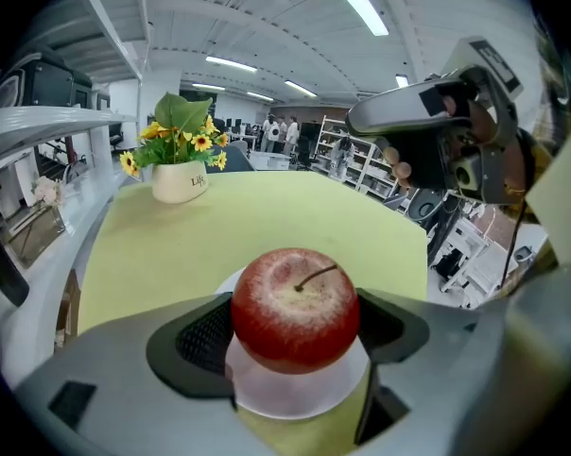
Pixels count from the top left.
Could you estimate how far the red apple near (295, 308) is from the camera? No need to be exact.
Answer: I'd estimate 7 centimeters.
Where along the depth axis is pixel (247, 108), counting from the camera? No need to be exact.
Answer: That's 438 centimeters.
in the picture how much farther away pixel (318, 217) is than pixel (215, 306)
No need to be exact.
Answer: Roughly 24 centimeters.
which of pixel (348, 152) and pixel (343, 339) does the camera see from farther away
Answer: Pixel (348, 152) is deeper.
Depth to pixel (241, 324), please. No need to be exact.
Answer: 8 centimeters from the camera.
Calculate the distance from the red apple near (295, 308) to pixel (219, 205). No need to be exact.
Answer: About 26 centimeters.
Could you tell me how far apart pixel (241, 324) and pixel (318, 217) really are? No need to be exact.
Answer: About 27 centimeters.
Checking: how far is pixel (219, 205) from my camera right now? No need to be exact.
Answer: About 28 centimeters from the camera.
